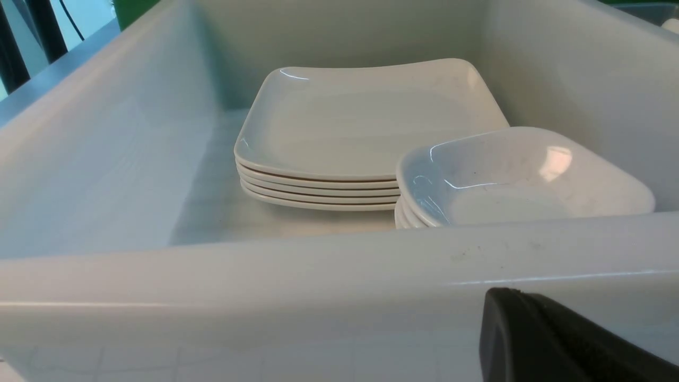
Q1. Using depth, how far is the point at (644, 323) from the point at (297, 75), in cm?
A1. 46.5 cm

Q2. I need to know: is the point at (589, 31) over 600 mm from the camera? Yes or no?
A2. No

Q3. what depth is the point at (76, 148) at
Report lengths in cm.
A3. 27.3 cm

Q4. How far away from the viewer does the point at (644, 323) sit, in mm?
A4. 148 mm

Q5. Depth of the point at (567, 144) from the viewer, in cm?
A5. 30.3 cm

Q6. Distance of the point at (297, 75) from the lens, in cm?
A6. 55.2 cm

